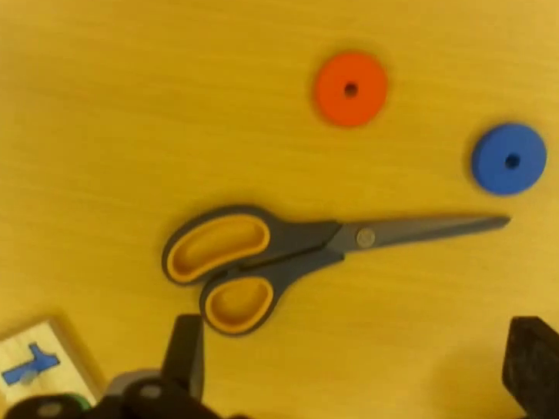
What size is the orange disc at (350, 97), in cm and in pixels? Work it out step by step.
True size ≈ 3.7 cm
Opposite edges: (350, 51), (350, 125)
Size in the image = 125 − 51 = 74 px
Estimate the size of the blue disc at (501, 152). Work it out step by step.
True size ≈ 3.8 cm
Opposite edges: (484, 135), (533, 184)
Size in the image = √((533 − 484)² + (184 − 135)²) = 69 px
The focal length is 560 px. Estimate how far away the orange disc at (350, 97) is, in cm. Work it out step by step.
Distance from the camera = focal length × true size ÷ size in the image = 560 × 3.7 ÷ 74 = 28.0 cm
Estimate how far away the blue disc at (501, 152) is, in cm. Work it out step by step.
Distance from the camera = focal length × true size ÷ size in the image = 560 × 3.8 ÷ 69 = 30.8 cm
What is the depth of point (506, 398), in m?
0.358
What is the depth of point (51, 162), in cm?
32.1
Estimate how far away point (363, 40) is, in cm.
29.3
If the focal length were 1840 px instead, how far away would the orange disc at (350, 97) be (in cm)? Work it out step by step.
Distance from the camera = focal length × true size ÷ size in the image = 1840 × 3.7 ÷ 74 = 92.0 cm
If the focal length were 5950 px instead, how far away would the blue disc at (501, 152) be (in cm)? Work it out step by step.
Distance from the camera = focal length × true size ÷ size in the image = 5950 × 3.8 ÷ 69 = 327.7 cm
